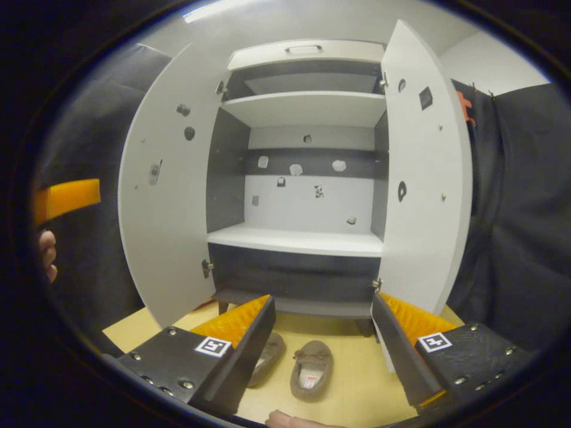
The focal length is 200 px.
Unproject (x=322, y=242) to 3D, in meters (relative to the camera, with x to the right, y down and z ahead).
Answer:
(0.098, 0.089, 0.502)

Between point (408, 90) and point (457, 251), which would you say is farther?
point (408, 90)

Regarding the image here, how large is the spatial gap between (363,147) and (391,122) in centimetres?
31.1

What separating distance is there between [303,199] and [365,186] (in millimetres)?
248

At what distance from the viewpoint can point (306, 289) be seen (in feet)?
1.81

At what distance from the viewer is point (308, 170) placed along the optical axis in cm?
71.3

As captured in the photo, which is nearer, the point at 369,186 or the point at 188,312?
the point at 188,312

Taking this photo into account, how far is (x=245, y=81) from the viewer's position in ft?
1.83

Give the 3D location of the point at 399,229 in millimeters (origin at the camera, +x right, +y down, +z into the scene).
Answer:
(208, 33, 302)

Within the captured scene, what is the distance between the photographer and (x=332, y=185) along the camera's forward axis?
69.9 cm

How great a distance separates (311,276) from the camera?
0.65m

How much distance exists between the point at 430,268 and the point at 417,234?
6.9cm

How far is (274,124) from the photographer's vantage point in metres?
0.69

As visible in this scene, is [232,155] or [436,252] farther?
[232,155]

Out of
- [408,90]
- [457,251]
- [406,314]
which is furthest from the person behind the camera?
[408,90]

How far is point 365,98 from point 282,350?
32.45 inches

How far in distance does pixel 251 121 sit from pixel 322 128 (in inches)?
11.05

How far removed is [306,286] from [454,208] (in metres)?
0.53

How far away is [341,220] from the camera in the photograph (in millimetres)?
708

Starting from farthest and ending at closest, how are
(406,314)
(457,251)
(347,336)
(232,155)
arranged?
(232,155)
(347,336)
(457,251)
(406,314)

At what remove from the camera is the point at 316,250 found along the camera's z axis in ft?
1.44

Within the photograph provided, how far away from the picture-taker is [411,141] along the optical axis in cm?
24.6

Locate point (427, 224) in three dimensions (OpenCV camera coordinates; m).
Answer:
(0.182, 0.016, 0.196)
